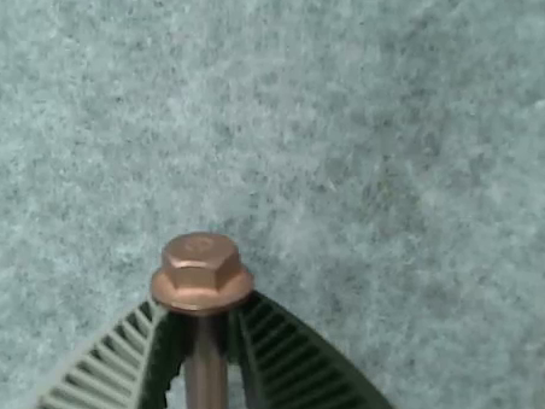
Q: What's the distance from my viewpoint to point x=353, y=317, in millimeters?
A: about 142 mm
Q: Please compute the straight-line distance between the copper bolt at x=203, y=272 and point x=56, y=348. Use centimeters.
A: about 5.0 cm
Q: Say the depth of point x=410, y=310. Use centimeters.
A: about 14.4 cm
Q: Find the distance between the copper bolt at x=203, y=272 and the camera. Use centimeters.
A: about 11.0 cm
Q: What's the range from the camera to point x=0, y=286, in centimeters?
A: about 13.2 cm
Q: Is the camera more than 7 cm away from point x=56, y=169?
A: yes
